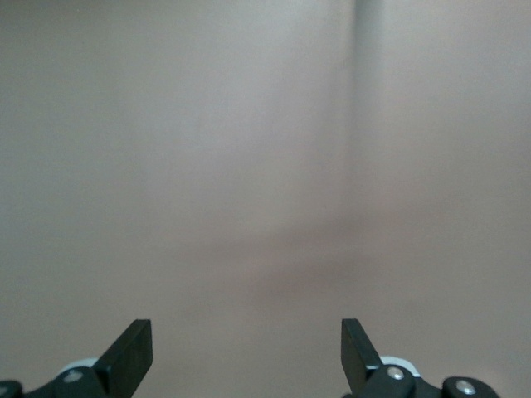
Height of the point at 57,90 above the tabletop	0.0 cm.
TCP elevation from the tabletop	35.1 cm.
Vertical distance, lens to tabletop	50.7 cm.
